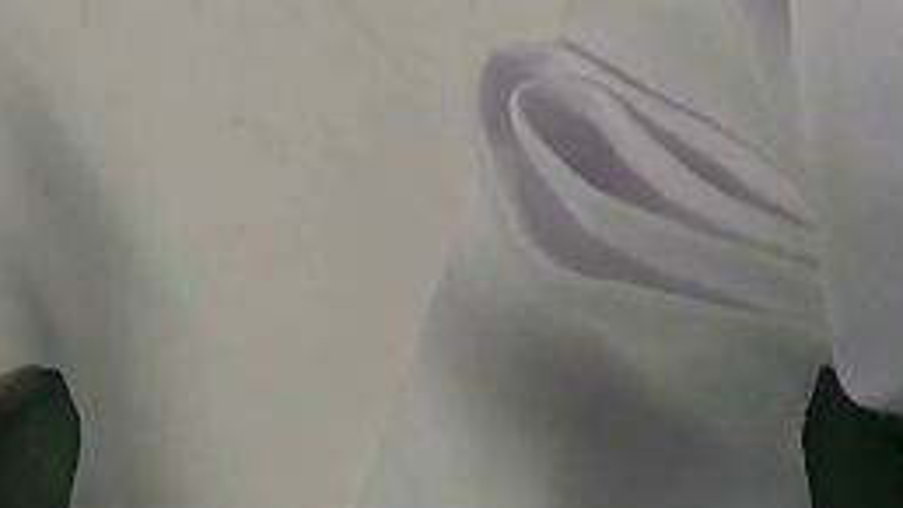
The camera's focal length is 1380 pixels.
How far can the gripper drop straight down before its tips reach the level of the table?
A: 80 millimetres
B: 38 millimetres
B
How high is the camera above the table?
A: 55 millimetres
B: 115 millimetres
B
